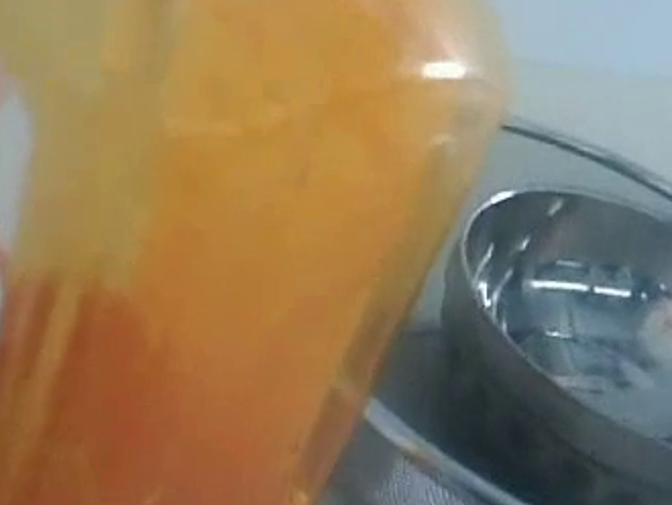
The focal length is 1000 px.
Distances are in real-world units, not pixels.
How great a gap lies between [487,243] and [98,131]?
0.255 meters

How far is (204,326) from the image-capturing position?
127 mm

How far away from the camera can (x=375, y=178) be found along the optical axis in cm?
12.5

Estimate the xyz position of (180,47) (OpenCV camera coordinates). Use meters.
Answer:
(-0.017, -0.022, 0.108)

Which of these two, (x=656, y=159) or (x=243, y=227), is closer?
(x=243, y=227)

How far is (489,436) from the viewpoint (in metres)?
0.308

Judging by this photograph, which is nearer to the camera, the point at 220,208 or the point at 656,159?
the point at 220,208

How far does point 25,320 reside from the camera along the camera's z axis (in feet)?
0.391

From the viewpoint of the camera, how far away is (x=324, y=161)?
119 mm

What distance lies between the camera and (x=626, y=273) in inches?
14.42

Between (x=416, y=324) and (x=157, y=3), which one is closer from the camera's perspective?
(x=157, y=3)

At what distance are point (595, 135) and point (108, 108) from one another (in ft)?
1.812

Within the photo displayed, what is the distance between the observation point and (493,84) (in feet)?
2.010

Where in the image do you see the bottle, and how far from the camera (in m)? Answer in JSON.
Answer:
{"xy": [210, 316], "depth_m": 0.126}

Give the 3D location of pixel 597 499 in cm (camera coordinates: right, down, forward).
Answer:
(7.6, 7.2, 28.9)

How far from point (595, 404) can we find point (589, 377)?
0.40 inches

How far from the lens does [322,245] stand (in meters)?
0.127
